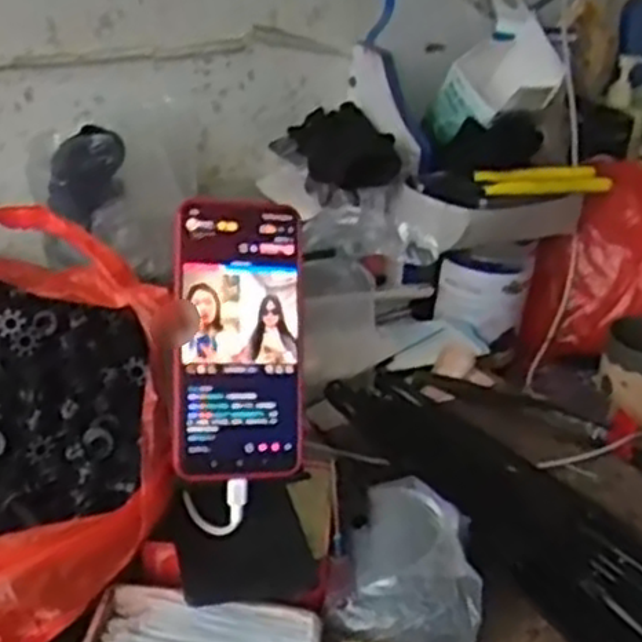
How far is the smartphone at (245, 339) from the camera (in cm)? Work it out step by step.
Edge pixels: (238, 201), (236, 478)
Real size across the line of sight ≈ 16.4 cm
Size in the image = sqrt((238 - 236)^2 + (478 - 201)^2) = 277 px
Focal length ≈ 910 px
Depth = focal length * real size / size in the image = 910 * 16.4 / 277 = 53.9 cm
